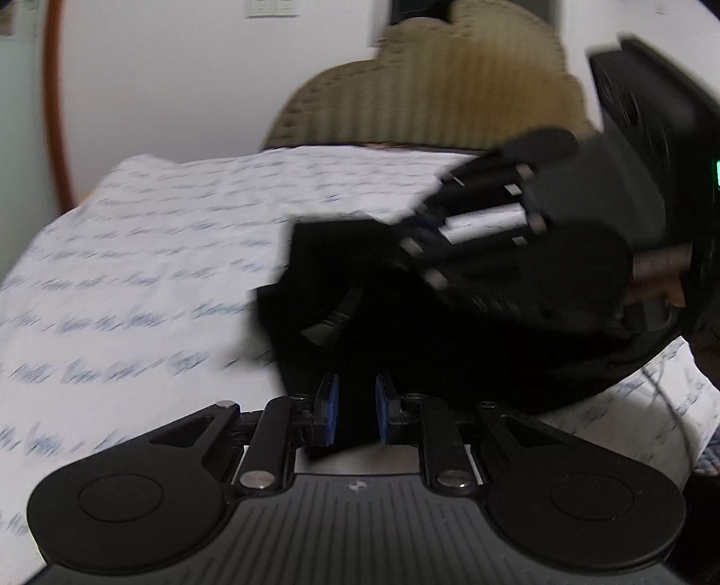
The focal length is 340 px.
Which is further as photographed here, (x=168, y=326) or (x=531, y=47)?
(x=531, y=47)

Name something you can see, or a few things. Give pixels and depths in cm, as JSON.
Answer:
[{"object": "white bed sheet", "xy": [147, 252], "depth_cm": 35.0}, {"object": "tan ribbed headboard", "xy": [450, 91], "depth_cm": 114.9}]

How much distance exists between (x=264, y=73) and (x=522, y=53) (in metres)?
1.184

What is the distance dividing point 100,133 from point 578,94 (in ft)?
7.694

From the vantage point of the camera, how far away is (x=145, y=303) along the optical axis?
0.279m

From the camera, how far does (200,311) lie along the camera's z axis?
0.283m

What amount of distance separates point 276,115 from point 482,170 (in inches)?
42.52

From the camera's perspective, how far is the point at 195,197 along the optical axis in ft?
1.644

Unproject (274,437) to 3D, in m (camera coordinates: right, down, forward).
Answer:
(-0.021, 0.034, 0.076)

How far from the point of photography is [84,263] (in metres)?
0.305

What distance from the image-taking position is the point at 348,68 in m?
0.979

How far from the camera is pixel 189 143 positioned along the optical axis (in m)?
0.964

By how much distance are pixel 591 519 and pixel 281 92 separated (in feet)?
4.077

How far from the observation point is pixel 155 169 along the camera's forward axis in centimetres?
60.4

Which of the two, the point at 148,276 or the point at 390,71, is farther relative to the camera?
the point at 390,71

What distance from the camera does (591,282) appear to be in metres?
0.119

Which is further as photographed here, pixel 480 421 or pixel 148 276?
pixel 148 276

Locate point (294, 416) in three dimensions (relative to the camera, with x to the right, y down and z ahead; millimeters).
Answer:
(-19, 35, 95)
